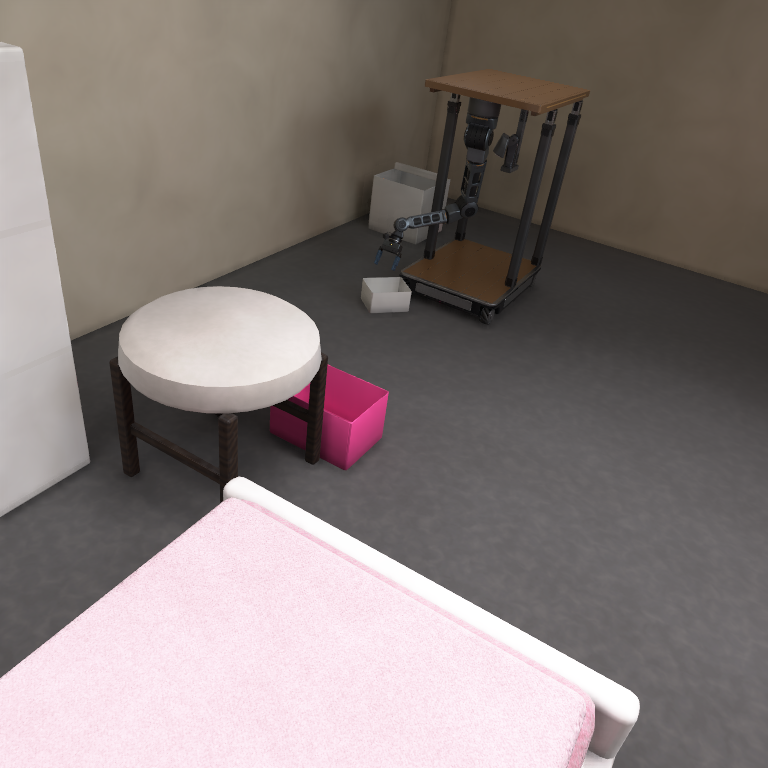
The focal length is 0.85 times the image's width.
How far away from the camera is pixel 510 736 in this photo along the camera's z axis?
45.59 inches

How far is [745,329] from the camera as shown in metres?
3.851

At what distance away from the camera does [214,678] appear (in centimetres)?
118.2

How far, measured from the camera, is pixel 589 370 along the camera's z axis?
10.607 ft

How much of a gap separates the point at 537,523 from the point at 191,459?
3.890 feet

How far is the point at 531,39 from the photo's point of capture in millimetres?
4456

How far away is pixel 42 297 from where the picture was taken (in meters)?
1.868

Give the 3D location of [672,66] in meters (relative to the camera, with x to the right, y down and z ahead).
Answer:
(1.793, -1.973, 4.103)

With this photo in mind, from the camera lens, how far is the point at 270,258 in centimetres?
388.3

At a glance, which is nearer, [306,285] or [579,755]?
[579,755]

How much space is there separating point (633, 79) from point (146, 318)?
12.059ft

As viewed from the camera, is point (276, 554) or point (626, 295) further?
point (626, 295)

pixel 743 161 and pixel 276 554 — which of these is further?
pixel 743 161

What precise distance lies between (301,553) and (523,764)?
595 mm

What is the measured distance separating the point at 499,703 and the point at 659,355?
8.734 ft

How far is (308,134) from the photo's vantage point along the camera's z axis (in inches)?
149.62

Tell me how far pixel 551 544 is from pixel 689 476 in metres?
0.783

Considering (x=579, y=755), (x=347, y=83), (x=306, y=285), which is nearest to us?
(x=579, y=755)

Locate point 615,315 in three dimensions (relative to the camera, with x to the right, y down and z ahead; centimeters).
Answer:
(133.1, -39.4, 379.7)

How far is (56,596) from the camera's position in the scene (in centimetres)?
183.1

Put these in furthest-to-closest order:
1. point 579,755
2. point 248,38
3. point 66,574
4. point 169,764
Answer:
point 248,38 > point 66,574 > point 579,755 > point 169,764

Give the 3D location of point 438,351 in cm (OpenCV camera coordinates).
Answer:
(26.5, -15.8, 321.1)

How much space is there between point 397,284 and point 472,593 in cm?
199.8
